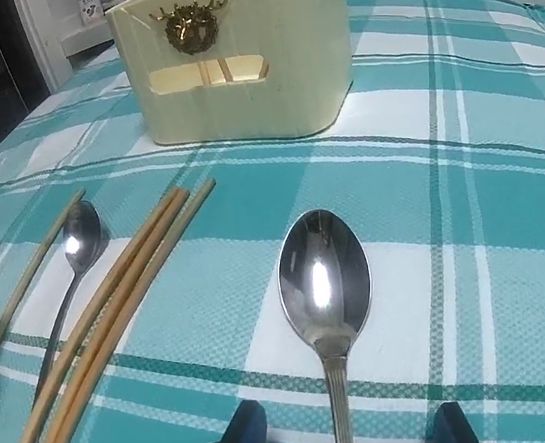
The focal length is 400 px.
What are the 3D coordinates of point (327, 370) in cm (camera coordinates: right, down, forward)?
(2.1, 5.8, 14.7)

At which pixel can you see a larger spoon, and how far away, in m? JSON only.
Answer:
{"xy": [334, 346], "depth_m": 0.150}

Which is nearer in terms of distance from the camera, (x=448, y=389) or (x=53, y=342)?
(x=448, y=389)

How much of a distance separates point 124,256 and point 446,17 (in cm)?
50.9

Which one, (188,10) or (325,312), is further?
(188,10)

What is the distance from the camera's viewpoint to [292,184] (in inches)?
9.58

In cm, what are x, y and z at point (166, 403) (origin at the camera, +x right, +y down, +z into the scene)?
(-4.8, 7.5, 15.5)

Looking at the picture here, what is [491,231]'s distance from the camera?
18.3 centimetres

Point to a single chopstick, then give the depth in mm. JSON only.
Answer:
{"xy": [3, 322], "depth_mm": 220}

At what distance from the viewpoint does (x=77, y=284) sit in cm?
22.5

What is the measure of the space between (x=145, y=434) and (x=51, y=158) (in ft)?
1.12

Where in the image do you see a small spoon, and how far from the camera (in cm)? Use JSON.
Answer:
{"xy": [76, 268], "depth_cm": 23.2}

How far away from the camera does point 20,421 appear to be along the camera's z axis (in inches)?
6.43

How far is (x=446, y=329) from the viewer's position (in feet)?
0.49

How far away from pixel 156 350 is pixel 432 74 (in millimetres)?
313

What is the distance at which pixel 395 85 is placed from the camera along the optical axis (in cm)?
32.0

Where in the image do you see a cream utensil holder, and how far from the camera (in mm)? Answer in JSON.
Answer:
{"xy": [237, 61], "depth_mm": 252}

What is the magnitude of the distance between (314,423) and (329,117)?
0.696 ft

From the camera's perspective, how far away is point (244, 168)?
0.27 meters

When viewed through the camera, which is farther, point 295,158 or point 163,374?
point 295,158

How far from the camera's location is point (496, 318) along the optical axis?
0.484ft
